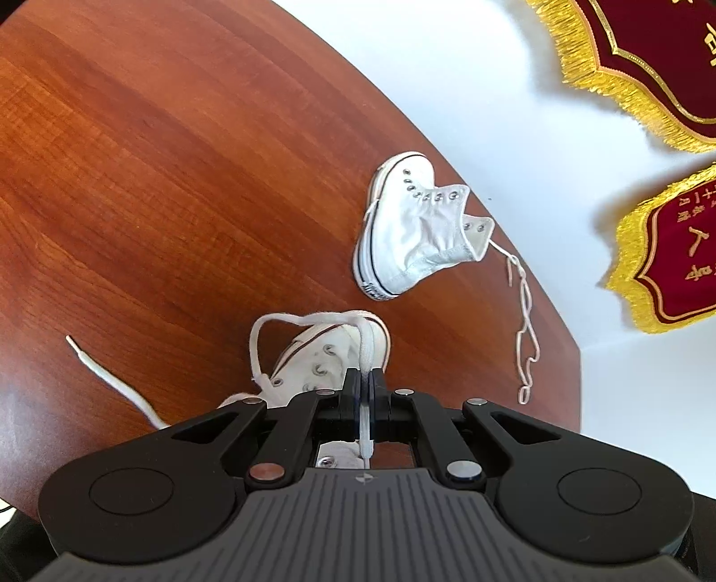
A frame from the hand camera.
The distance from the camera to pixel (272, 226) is 0.31m.
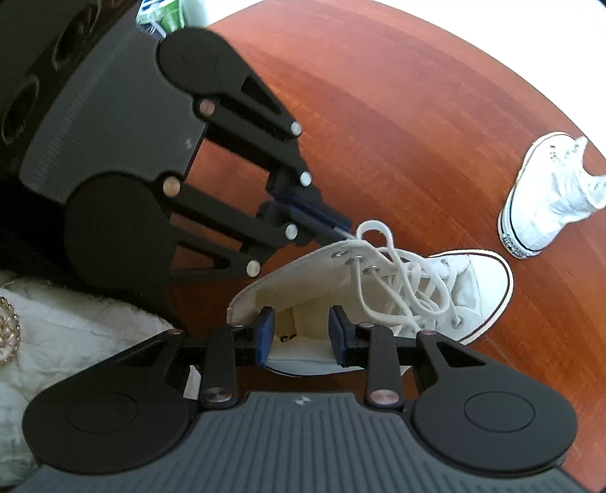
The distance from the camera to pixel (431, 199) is 0.29m.
